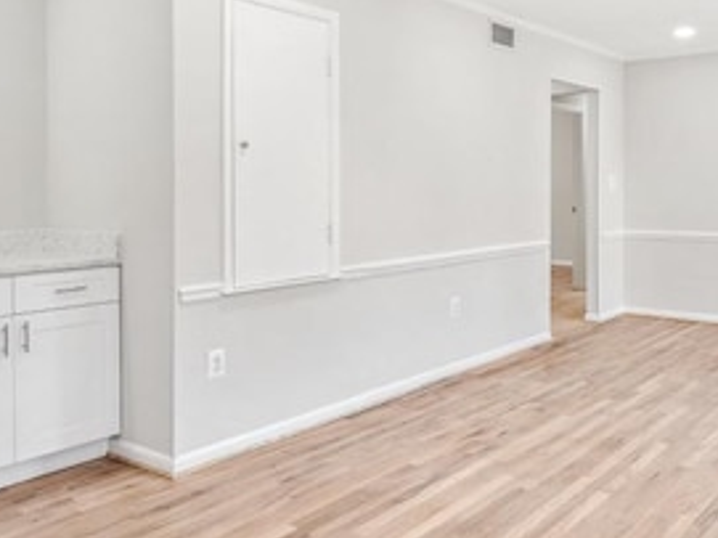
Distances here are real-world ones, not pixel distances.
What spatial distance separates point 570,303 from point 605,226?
137 centimetres

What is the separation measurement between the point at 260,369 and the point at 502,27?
2976mm

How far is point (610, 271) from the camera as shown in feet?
22.3

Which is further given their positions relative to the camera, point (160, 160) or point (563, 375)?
point (563, 375)

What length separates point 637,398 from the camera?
169 inches

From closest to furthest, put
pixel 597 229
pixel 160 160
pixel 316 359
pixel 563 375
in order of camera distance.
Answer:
pixel 160 160 < pixel 316 359 < pixel 563 375 < pixel 597 229

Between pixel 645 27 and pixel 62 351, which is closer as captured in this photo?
pixel 62 351

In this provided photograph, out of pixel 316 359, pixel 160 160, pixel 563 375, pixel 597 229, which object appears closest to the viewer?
pixel 160 160

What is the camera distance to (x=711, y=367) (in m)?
4.96

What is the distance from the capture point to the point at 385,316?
443 centimetres

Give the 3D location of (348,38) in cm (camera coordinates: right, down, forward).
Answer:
(-4, -126, 406)

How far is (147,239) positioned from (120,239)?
0.66ft

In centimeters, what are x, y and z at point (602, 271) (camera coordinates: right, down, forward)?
(228, 2, 672)

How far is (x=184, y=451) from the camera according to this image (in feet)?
11.4

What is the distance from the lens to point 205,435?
3.56 m

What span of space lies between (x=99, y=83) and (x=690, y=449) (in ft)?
10.8

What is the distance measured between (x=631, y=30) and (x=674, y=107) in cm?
128

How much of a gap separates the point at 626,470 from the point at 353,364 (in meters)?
1.61

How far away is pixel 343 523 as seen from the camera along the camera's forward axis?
290 centimetres

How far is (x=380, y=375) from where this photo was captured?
14.6 feet

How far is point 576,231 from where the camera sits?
10.1 metres

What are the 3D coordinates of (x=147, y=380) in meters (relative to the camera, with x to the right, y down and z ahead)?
(-0.92, 0.48, 3.57)

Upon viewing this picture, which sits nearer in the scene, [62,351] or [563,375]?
[62,351]
